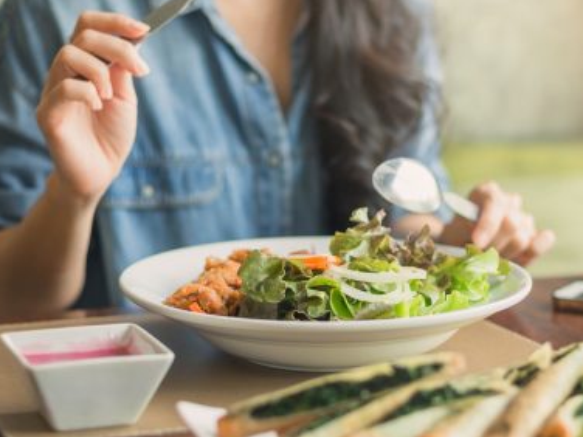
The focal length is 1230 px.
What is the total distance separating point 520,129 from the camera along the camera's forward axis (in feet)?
11.0

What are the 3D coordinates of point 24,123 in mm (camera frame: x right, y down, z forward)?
(-403, -144, 1861)

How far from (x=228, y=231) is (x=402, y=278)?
0.85m

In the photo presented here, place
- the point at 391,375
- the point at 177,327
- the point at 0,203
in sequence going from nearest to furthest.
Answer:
the point at 391,375 < the point at 177,327 < the point at 0,203

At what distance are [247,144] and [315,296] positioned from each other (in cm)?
88

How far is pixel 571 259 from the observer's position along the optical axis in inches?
122

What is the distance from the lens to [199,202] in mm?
1958

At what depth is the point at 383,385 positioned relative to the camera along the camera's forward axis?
2.93 feet

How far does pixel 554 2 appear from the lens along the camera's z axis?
10.9ft

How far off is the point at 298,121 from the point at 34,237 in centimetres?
55

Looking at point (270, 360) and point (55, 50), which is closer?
point (270, 360)

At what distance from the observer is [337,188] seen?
2.02 m

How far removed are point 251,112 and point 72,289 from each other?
44cm

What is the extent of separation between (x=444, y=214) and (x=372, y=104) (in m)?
0.24

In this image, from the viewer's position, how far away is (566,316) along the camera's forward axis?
1.40 meters

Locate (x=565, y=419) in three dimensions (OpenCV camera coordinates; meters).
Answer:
(0.20, 0.15, 0.88)

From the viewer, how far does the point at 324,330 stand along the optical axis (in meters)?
1.05

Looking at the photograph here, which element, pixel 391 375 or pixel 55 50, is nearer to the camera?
pixel 391 375

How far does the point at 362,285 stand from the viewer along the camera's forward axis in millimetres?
1157

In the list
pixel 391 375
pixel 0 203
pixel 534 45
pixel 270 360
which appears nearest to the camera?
pixel 391 375

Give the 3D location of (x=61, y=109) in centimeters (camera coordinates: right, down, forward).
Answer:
(-27, -13, 144)

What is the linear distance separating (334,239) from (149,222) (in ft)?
2.33

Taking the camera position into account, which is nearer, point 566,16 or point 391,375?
point 391,375
